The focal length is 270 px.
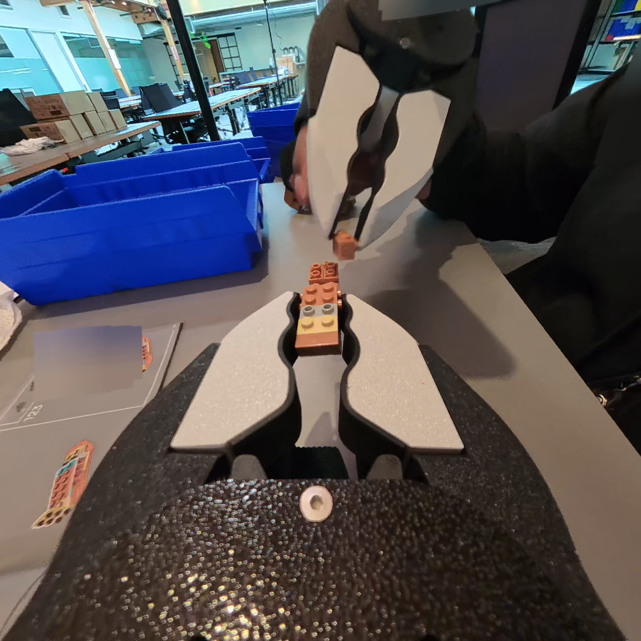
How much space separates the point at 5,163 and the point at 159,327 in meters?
2.401

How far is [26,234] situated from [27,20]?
26.417 feet

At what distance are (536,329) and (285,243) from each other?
301 millimetres

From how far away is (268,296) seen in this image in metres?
0.296

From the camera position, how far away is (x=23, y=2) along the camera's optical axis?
177.10 inches

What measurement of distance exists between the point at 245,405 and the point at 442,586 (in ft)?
0.170

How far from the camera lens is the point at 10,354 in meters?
0.266

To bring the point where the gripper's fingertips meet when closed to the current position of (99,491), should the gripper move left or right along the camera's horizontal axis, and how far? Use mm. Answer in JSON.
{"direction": "left", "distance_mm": 43}

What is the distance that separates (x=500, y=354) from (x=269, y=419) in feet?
0.695

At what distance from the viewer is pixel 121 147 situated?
89.53 inches

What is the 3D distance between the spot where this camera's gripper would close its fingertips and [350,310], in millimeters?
34

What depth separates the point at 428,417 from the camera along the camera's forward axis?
0.226ft

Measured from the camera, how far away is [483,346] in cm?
21.9

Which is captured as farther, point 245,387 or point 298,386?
point 298,386

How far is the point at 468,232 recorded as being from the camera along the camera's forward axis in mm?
356

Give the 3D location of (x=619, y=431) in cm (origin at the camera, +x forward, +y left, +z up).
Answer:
(16.3, -18.2, -6.8)

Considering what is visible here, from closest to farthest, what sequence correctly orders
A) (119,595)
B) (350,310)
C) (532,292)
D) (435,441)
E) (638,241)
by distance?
1. (119,595)
2. (435,441)
3. (350,310)
4. (638,241)
5. (532,292)

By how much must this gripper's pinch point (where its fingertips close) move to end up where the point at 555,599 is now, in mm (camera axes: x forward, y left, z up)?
(-103, -35, -52)

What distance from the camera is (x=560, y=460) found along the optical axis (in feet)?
0.510

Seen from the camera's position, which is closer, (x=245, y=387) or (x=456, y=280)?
(x=245, y=387)

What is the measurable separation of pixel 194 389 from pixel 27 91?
12.062 feet

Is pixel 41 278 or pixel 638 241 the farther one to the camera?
pixel 41 278

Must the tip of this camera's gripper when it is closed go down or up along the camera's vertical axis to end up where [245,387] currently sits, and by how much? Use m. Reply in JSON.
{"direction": "down", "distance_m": 0.030}

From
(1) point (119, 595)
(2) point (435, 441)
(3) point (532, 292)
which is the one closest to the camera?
(1) point (119, 595)

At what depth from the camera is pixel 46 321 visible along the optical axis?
30.1 cm

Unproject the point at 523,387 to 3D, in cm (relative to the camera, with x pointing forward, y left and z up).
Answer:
(19.0, -14.4, -4.7)

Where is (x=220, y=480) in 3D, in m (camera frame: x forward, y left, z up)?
(0.062, 0.023, -0.037)
